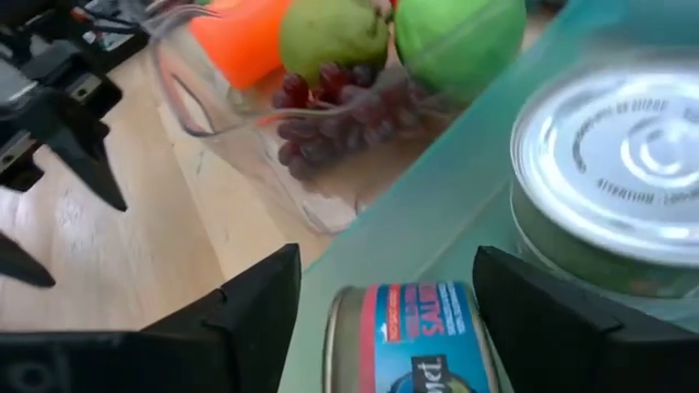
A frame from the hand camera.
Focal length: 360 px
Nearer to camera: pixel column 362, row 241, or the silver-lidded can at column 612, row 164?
the silver-lidded can at column 612, row 164
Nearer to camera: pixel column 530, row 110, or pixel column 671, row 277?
pixel column 671, row 277
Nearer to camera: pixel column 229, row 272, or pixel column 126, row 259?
pixel column 229, row 272
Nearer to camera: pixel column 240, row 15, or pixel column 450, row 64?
pixel column 450, row 64
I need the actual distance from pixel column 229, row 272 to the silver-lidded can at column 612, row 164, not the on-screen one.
about 8.5 in
